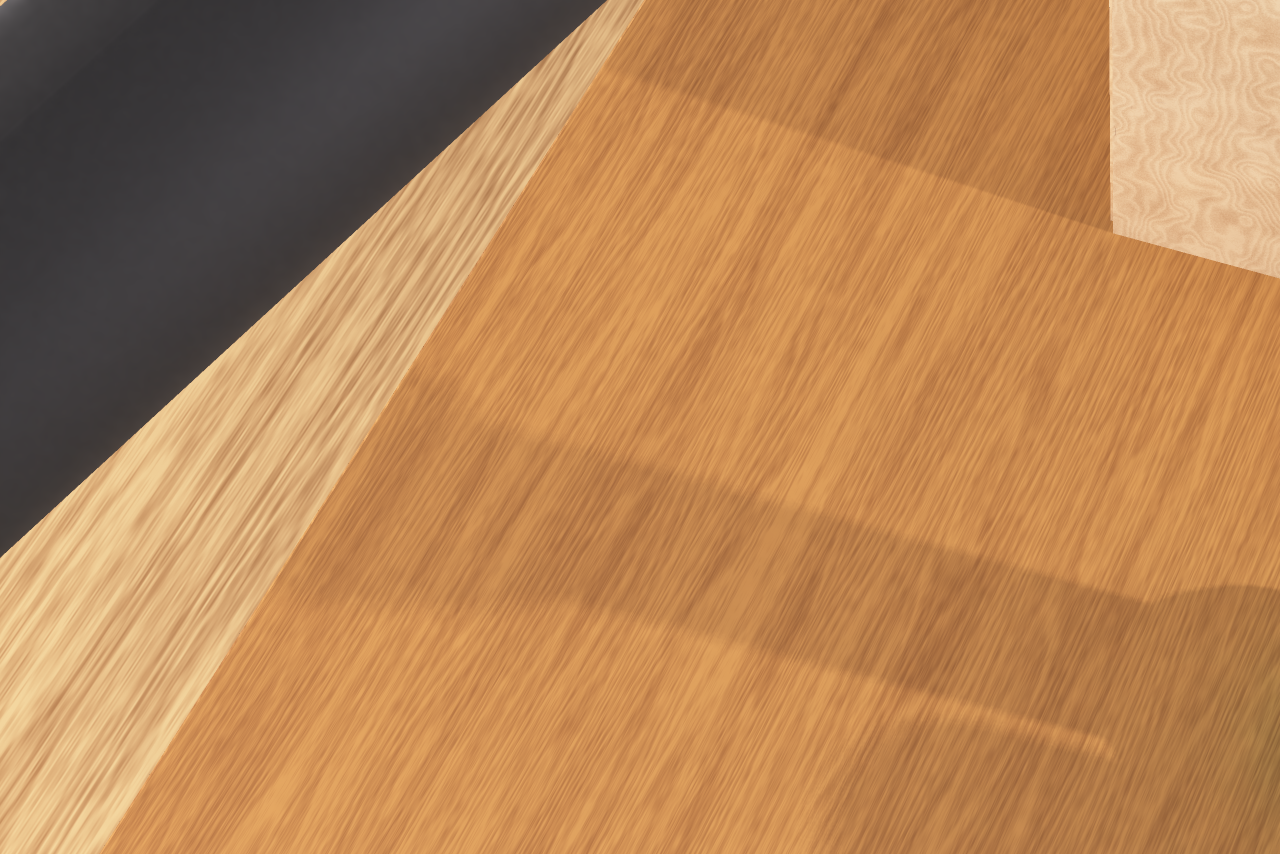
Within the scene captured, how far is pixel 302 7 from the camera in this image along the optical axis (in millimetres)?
345

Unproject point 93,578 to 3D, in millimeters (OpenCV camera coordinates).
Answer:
(-410, 114, 1977)

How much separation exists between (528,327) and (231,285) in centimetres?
77.0

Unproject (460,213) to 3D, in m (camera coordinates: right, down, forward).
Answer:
(-0.146, -0.173, 2.137)

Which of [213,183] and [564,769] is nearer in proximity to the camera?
[213,183]

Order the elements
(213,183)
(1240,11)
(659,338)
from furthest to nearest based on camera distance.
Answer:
(659,338) → (1240,11) → (213,183)

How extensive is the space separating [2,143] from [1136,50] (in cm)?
73.2

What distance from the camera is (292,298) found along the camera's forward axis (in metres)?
2.11

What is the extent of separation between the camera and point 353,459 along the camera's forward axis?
1096mm

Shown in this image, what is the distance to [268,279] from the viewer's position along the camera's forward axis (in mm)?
360

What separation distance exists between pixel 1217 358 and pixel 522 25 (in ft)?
2.44

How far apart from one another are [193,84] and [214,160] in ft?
0.03

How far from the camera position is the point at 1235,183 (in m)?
1.05

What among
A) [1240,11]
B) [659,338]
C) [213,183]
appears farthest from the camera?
[659,338]

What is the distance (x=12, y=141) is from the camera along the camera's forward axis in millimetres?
341

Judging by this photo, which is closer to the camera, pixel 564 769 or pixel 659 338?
pixel 564 769

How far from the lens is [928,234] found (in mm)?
1121

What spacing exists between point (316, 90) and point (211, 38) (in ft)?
0.05

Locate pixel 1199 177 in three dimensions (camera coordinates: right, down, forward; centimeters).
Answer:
(22.4, -10.0, 105.3)

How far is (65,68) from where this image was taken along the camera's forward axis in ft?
1.13

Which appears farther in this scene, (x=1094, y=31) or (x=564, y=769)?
(x=1094, y=31)

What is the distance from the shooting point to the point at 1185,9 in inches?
38.67

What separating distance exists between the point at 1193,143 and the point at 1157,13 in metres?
0.07
